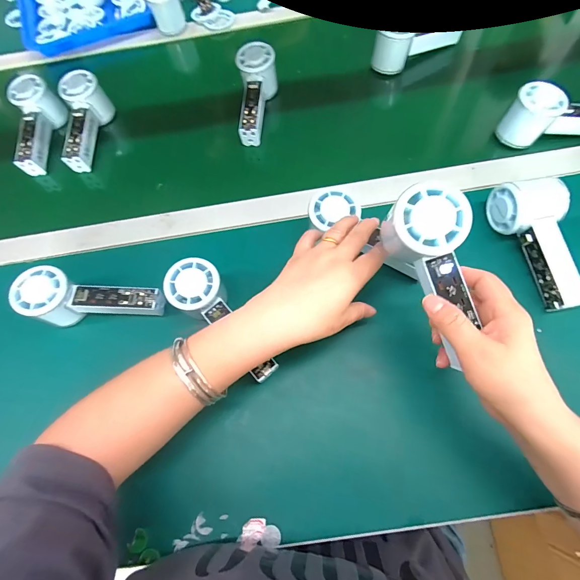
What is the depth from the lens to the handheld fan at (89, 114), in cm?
51.2
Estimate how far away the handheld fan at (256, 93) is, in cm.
49.7
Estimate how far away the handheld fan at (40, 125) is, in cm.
51.6
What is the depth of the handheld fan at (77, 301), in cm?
37.6
